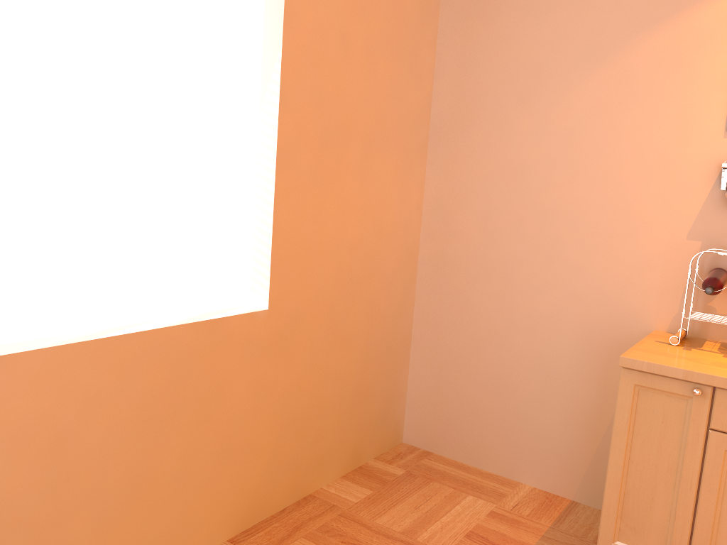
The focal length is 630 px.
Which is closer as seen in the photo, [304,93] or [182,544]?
[182,544]

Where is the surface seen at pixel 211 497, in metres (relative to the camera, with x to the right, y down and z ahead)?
(-0.57, 0.84, 2.35)

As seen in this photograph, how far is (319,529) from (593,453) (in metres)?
1.30

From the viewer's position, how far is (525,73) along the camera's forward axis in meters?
2.96

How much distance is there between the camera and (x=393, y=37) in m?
2.90

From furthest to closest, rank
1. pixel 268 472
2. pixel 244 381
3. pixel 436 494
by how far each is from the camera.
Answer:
pixel 436 494
pixel 268 472
pixel 244 381

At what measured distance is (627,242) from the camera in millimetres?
2756

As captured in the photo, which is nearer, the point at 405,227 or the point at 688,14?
the point at 688,14

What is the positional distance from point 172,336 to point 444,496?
1553 millimetres

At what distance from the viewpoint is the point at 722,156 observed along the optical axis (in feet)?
8.29

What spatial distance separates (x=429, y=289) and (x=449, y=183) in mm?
564

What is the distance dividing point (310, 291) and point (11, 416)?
125cm

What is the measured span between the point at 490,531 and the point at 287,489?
2.90ft

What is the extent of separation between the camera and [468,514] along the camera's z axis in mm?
2779

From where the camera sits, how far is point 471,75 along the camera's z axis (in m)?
3.12

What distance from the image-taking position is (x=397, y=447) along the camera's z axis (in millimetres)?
3441

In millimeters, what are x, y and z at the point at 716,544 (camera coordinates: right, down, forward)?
(1183, 912, 2109)

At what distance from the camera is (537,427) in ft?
10.0

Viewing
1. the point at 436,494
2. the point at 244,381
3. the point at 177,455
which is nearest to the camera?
the point at 177,455

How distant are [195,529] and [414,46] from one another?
2.33 metres

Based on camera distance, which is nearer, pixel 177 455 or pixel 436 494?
pixel 177 455

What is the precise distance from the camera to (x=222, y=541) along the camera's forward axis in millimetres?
2432

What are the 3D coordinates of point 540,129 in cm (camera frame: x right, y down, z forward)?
(83, -67, 294)
